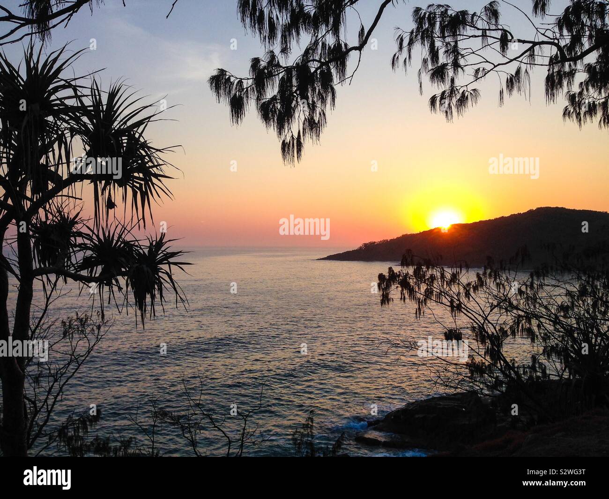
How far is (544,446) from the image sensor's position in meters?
8.18

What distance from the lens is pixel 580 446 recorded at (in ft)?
24.9

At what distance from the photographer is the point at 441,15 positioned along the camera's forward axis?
29.3 feet

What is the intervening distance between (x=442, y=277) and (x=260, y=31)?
659cm

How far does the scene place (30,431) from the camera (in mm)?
8367

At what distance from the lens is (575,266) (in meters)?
11.7

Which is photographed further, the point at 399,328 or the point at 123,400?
the point at 399,328

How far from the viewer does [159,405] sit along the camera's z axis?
20516 millimetres

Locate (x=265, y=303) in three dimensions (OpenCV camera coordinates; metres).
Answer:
(-5.80, 8.08, 63.50)

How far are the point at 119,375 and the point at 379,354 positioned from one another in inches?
703

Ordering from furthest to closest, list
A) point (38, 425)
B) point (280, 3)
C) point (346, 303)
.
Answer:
1. point (346, 303)
2. point (38, 425)
3. point (280, 3)

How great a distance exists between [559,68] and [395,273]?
6.11 metres

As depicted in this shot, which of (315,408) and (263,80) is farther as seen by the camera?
(315,408)

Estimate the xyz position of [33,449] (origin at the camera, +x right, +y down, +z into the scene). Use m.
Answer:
(-10.21, 7.52, 15.91)

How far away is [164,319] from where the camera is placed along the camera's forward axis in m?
47.8

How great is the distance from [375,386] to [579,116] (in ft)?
56.8

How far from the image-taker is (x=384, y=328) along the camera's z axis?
4338 centimetres

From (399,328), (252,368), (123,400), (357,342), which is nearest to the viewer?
(123,400)

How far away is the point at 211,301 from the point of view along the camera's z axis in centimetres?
6644

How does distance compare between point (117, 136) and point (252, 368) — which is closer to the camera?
point (117, 136)

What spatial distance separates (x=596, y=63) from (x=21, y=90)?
1165 cm

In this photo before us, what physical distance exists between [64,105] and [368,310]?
174ft

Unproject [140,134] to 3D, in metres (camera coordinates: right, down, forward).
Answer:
(-2.73, -1.91, 7.05)
